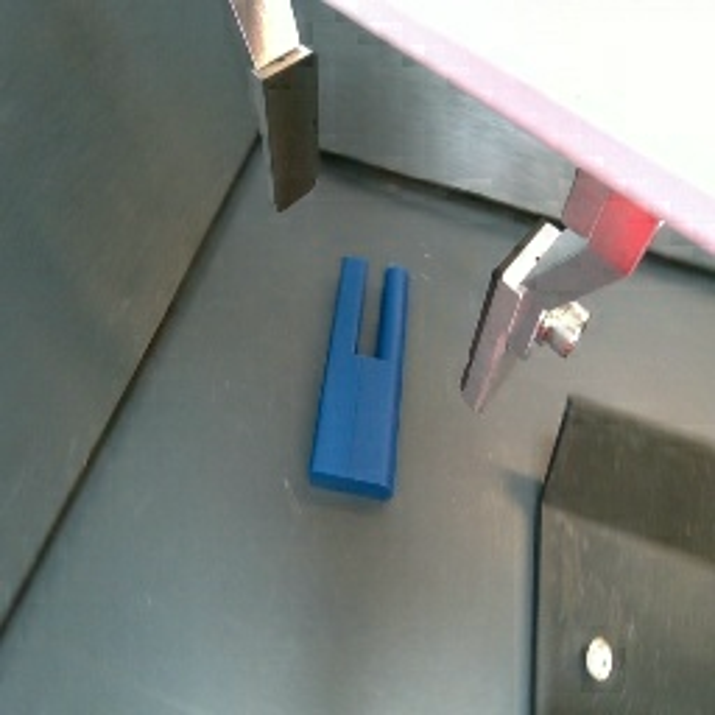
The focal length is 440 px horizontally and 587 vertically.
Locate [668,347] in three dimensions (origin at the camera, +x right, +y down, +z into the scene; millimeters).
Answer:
(188, -6, 255)

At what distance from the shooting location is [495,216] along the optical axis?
29.3cm

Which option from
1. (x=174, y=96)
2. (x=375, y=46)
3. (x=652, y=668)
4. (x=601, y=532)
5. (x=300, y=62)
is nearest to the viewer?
(x=300, y=62)

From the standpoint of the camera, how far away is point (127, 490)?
0.202 m

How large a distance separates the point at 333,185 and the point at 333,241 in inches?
1.55

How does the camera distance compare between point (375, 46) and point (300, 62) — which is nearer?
point (300, 62)

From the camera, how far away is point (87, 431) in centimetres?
20.0

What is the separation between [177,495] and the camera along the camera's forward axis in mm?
202

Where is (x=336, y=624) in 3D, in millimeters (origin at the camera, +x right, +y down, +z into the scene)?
(-5, 83, 183)

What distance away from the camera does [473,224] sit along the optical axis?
0.946 feet

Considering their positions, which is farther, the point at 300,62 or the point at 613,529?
the point at 613,529

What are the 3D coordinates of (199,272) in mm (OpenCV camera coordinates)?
(-88, -39, 259)

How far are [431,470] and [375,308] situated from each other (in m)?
0.079

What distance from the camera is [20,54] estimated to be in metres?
0.195

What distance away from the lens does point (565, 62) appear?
0.214 feet

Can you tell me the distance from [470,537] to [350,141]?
0.202 meters

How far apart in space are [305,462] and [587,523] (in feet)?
0.437

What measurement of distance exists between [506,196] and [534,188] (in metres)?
0.017

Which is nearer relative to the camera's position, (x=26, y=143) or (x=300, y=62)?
(x=300, y=62)

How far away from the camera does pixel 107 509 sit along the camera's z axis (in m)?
0.198

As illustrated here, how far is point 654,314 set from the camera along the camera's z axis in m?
0.265

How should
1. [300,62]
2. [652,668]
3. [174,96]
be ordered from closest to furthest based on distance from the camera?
[300,62]
[652,668]
[174,96]

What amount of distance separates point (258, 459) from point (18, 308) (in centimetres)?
11.4
